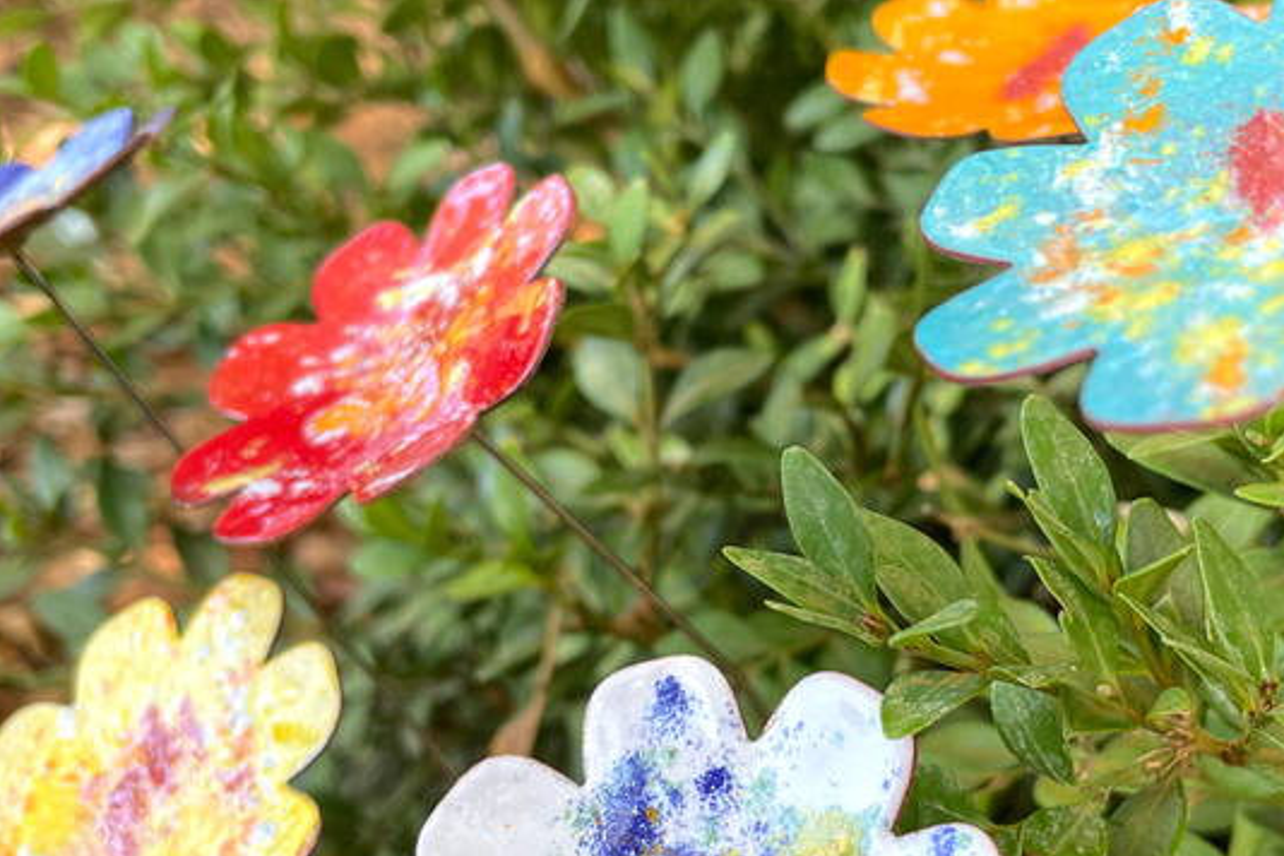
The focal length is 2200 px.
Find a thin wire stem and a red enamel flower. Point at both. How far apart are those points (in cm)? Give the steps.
Thin wire stem: at (270, 551), depth ≈ 30.6 cm
Red enamel flower: at (383, 361), depth ≈ 29.0 cm
Gap across the image ≈ 3.1 cm
Depth gap = 30.6 − 29.0 = 1.6 cm
Total distance = √(gap across the image² + depth gap²) = √(3.1² + 1.6²) = 3.5 cm
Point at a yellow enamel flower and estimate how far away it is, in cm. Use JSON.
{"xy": [133, 816], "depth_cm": 30.0}
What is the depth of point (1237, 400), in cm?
21.5
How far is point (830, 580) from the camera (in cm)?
25.6
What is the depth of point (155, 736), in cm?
30.6
